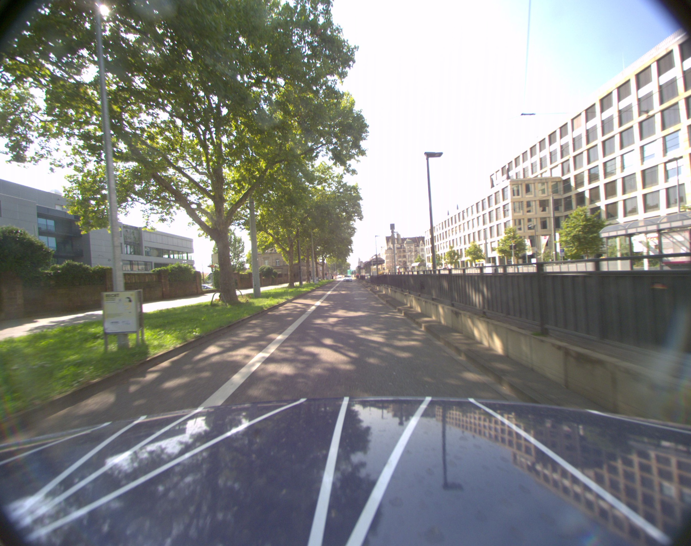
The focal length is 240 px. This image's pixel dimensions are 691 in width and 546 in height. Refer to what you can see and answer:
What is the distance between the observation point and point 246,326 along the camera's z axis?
8.36m

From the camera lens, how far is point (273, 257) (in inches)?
3053

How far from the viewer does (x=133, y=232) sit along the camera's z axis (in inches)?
2257

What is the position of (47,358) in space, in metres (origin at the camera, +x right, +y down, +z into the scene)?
(-6.28, 1.73, 5.08)

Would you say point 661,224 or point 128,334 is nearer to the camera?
point 128,334

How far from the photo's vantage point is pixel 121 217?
1614 centimetres

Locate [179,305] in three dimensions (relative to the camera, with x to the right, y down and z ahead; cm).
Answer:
(-1114, 196, 1617)

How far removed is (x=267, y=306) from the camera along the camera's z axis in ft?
39.8

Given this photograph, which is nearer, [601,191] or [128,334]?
[128,334]

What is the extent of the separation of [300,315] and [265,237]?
27398mm

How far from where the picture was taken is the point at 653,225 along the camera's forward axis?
40.5ft

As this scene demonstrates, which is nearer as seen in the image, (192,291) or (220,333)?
(220,333)

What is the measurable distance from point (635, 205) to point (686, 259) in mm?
40040

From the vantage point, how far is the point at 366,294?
1896cm

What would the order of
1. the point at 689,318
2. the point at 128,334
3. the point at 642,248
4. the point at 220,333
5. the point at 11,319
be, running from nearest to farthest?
the point at 689,318, the point at 128,334, the point at 220,333, the point at 11,319, the point at 642,248

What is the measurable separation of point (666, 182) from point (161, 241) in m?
101

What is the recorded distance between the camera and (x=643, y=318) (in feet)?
6.72

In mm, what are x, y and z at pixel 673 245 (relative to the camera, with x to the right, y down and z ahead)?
(17502, -1613, 12994)

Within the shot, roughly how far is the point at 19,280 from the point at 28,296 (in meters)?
0.88

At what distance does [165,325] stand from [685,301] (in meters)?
10.7

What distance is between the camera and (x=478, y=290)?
4.64 m

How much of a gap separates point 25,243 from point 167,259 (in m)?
65.3

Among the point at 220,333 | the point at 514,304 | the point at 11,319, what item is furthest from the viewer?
the point at 11,319
